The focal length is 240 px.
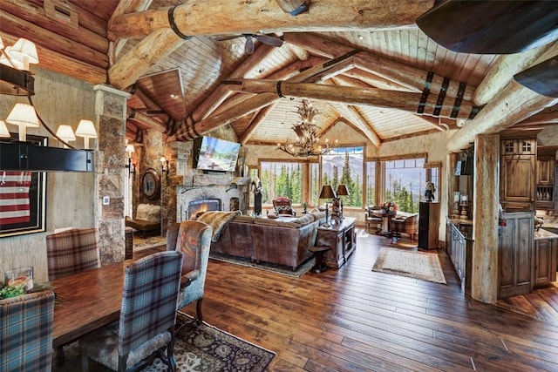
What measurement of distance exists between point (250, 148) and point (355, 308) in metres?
7.50

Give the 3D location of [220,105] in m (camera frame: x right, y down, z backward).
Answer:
(-1.62, -2.21, -6.67)

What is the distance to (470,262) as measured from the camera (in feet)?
12.0

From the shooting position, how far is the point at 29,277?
169 cm

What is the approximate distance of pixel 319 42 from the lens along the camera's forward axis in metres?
4.04

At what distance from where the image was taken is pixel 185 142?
701 centimetres

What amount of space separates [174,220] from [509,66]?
23.6 ft

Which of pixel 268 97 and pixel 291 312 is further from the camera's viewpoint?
pixel 268 97

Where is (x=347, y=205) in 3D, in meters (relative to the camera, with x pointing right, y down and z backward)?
(2.59, 0.73, -9.16)

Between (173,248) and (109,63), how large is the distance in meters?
2.80

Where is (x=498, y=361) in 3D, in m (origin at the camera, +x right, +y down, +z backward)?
(2.01, 1.61, -2.22)

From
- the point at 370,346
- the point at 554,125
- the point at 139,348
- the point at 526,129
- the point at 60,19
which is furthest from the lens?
the point at 554,125

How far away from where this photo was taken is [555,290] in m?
3.67

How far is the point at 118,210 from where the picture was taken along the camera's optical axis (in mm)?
3607

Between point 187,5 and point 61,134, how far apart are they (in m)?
1.75

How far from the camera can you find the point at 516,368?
215 cm

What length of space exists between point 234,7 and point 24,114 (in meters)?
1.85

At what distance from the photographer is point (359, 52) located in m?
3.76

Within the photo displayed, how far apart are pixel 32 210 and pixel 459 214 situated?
7227 millimetres

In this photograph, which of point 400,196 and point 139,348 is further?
point 400,196

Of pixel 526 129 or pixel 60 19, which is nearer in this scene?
pixel 60 19

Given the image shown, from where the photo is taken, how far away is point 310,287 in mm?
3754

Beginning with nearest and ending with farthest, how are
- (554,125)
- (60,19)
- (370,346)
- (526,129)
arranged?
(370,346)
(60,19)
(526,129)
(554,125)
